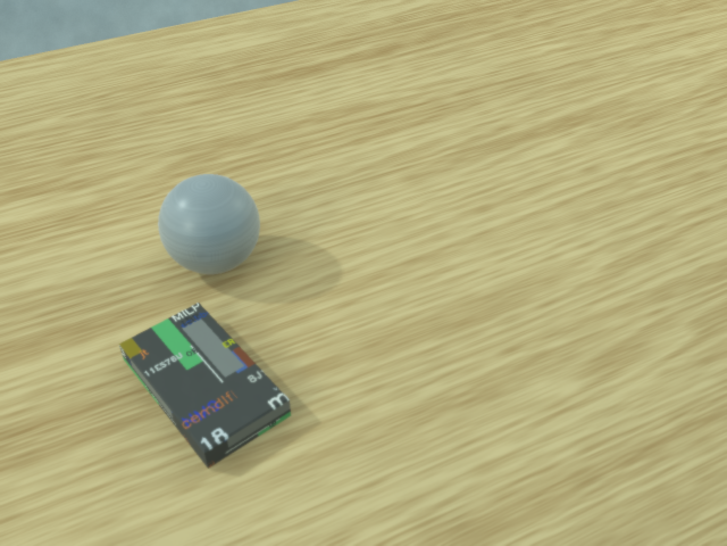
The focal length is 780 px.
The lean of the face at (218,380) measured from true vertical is 90°.
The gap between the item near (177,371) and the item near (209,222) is 0.7 inches.
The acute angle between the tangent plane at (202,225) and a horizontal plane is 51°.
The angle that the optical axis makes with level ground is 43°.
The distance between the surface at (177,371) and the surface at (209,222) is 2.8 inches.
